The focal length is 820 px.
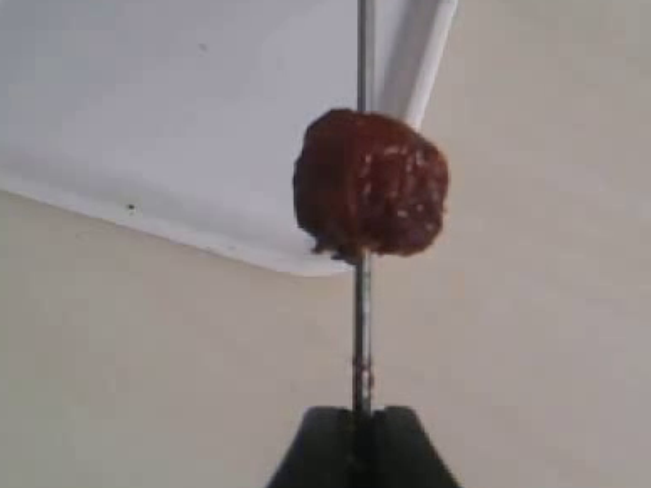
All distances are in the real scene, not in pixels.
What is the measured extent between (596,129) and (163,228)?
16.6 cm

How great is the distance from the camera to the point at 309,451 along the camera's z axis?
0.100m

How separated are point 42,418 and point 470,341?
16.4 centimetres

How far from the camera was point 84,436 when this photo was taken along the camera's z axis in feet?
1.040

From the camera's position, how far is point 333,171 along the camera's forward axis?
10.4cm

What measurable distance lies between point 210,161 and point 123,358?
0.268 feet

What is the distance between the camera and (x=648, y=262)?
0.987 feet

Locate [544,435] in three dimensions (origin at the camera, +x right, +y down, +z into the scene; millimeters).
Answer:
(80, 70, 299)

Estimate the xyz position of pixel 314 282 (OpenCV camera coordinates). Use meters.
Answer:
(-0.004, 0.015, 0.313)

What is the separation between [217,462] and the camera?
12.24 inches

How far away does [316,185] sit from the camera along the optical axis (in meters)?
0.106

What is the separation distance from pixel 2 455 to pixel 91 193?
104 mm

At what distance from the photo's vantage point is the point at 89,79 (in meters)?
0.327

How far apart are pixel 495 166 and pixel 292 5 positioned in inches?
3.95

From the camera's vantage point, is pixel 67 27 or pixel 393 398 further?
pixel 67 27

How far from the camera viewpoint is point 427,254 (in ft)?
1.015

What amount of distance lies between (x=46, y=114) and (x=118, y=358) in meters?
0.099

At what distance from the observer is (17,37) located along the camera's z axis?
1.089 ft

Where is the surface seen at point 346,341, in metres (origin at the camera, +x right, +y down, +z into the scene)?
(0.008, 0.037, 0.310)

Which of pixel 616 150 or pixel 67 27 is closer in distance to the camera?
pixel 616 150
